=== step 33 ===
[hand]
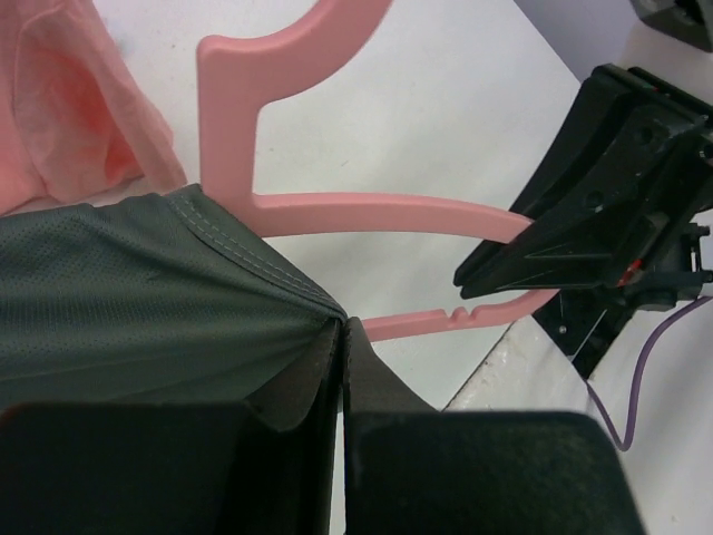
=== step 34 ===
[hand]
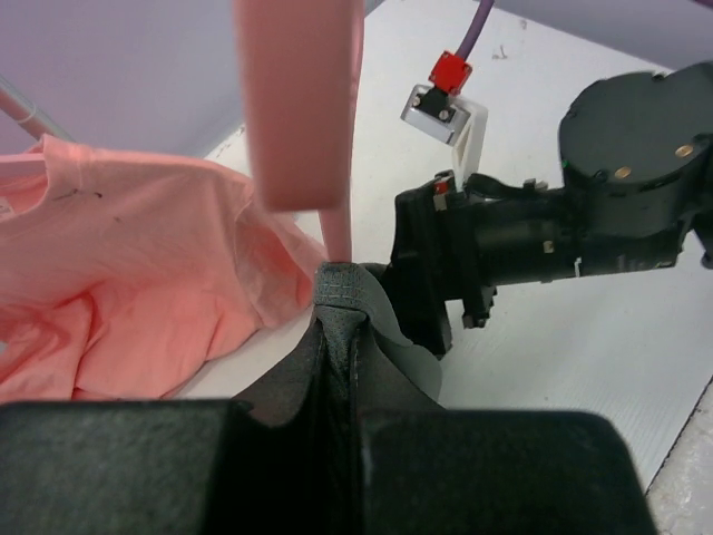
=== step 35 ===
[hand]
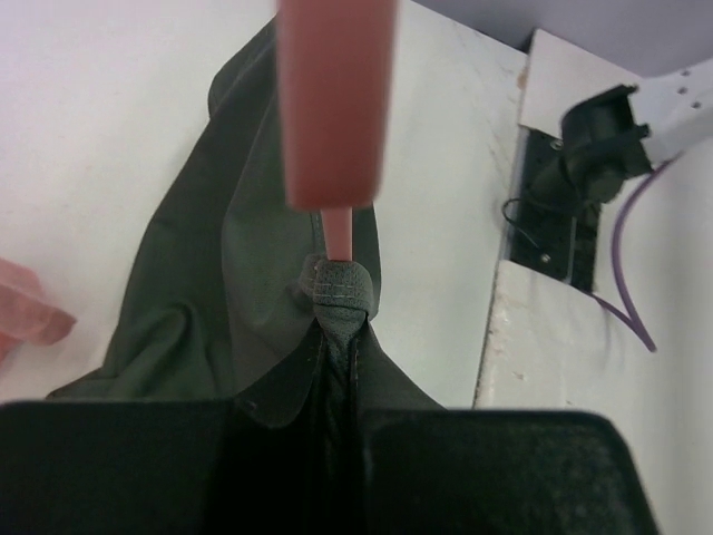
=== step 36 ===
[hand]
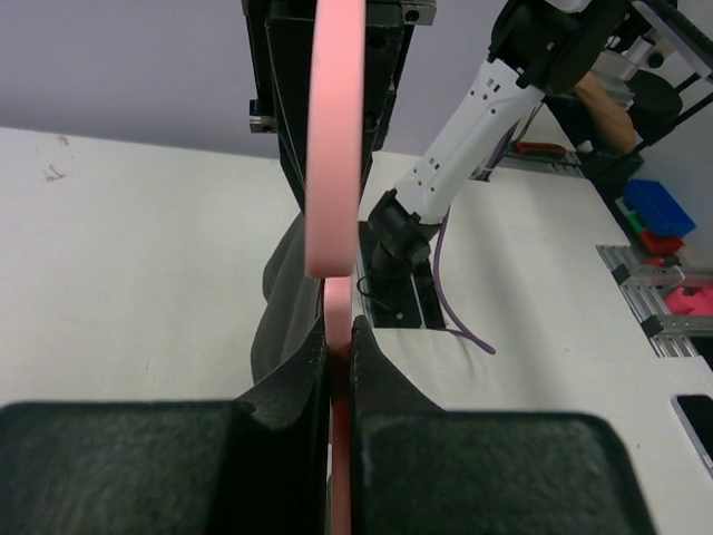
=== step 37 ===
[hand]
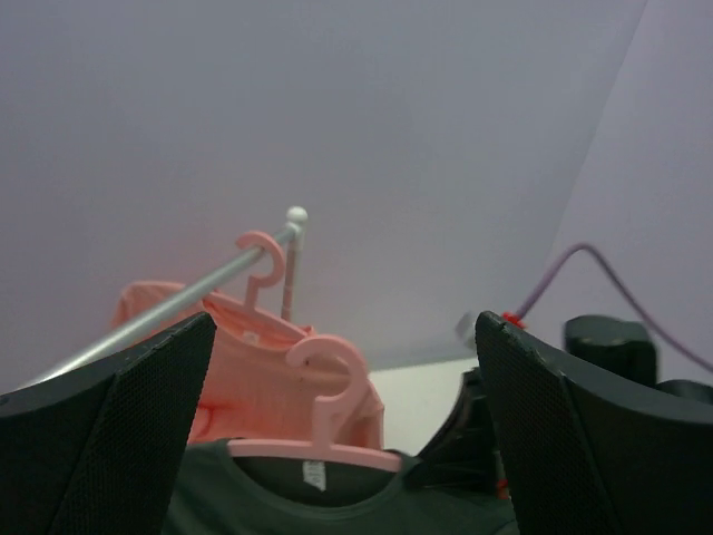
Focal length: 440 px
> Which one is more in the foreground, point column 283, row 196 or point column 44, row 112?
point column 44, row 112
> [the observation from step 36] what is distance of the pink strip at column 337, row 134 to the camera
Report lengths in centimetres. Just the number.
8.1
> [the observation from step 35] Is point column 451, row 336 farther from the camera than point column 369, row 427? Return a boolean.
True
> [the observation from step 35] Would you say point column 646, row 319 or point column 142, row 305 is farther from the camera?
point column 646, row 319
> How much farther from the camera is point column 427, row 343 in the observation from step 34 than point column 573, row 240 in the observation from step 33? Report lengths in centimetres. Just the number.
5.1
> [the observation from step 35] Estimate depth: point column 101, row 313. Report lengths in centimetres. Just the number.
36.4
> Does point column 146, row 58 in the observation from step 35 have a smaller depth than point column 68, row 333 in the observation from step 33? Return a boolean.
False
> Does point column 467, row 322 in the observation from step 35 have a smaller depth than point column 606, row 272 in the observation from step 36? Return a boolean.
True
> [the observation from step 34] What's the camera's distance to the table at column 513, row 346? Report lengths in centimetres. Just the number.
48.4
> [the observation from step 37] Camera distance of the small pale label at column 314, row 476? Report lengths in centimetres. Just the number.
41.2
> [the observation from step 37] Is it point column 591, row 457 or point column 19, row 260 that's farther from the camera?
point column 19, row 260
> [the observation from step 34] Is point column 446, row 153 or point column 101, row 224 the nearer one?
point column 101, row 224
